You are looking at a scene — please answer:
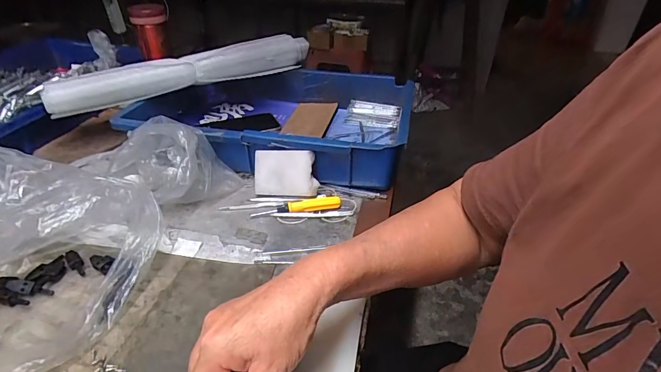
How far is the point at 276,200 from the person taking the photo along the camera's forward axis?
1.677 feet

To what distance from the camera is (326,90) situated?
2.384ft

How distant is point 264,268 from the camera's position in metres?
0.42

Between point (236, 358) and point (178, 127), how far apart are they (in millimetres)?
325

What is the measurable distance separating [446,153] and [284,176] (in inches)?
68.95

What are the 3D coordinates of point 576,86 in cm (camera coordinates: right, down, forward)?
(147.7, -59.7, 228.8)

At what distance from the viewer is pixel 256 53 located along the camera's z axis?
2.187ft

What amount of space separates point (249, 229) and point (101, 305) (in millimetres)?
173

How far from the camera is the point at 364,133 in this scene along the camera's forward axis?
2.153 ft

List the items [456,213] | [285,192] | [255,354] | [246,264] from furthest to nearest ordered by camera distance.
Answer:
[285,192]
[246,264]
[456,213]
[255,354]

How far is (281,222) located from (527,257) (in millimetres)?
307

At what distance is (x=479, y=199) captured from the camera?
31.8 centimetres

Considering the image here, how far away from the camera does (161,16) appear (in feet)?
2.10

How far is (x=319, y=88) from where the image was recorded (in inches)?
28.55

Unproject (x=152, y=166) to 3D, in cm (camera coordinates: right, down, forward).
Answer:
(-22.3, -2.4, 47.9)

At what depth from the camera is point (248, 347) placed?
0.24 m

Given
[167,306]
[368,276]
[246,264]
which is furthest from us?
[246,264]

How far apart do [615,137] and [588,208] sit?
1.55 inches

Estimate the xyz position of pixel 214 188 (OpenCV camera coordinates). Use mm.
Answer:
(-162, 4, 532)

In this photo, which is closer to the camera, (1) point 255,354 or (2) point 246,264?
(1) point 255,354

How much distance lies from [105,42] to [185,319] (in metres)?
0.60

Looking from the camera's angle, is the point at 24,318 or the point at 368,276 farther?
the point at 24,318
